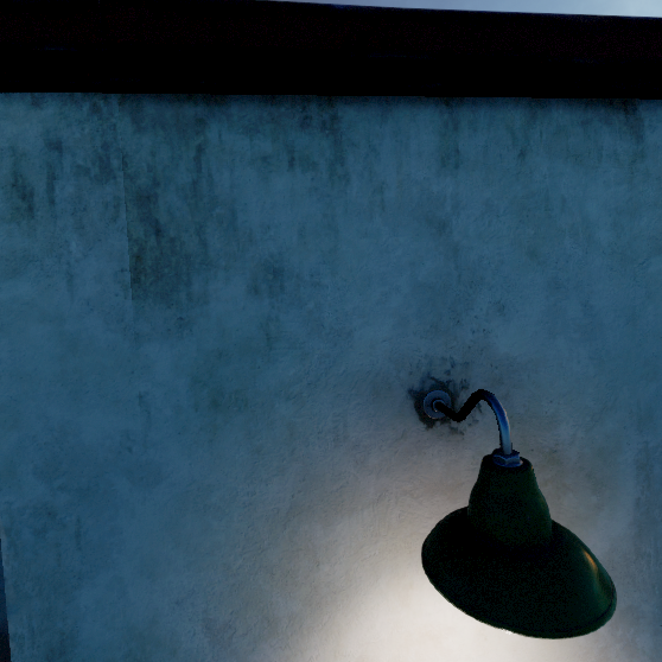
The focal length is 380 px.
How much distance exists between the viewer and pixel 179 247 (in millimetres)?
1386

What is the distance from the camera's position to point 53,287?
1.36 m

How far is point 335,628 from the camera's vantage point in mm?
1529

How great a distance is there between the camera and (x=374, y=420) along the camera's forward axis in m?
1.49

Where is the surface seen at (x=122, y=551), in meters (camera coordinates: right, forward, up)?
(-0.77, 1.44, -0.81)

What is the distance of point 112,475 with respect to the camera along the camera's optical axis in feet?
4.64

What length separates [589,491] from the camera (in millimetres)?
1594

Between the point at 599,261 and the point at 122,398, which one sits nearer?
the point at 122,398

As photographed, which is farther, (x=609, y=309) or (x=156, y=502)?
(x=609, y=309)

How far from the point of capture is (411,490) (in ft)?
5.00

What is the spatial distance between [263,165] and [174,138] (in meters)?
0.33

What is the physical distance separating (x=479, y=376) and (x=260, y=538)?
1061 millimetres

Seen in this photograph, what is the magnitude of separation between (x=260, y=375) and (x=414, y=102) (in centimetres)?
120

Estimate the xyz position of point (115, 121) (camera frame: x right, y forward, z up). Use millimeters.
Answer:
(-761, 1340, 742)

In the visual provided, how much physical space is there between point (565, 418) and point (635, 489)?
457mm

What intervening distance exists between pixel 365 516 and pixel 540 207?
142 cm

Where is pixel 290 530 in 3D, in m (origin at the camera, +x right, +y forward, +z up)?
(-0.16, 1.49, -0.77)

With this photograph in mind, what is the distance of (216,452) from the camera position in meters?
1.44

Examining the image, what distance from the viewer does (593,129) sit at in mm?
1500

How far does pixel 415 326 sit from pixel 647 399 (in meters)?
1.06
